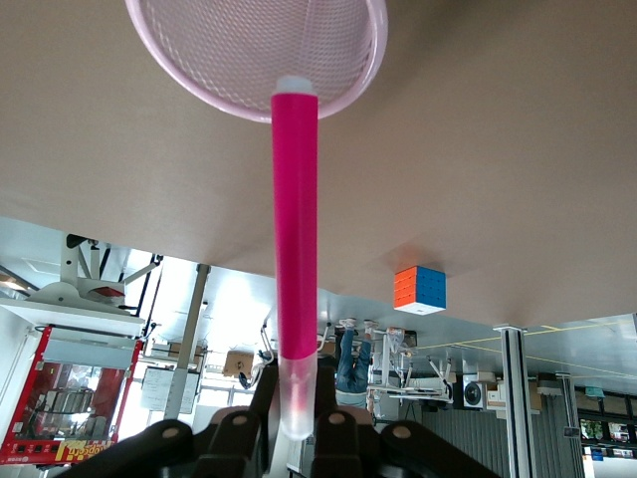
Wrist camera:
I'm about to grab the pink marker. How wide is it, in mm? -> 13
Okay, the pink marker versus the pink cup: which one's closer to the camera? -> pink marker
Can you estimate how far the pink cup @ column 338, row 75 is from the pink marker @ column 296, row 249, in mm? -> 87
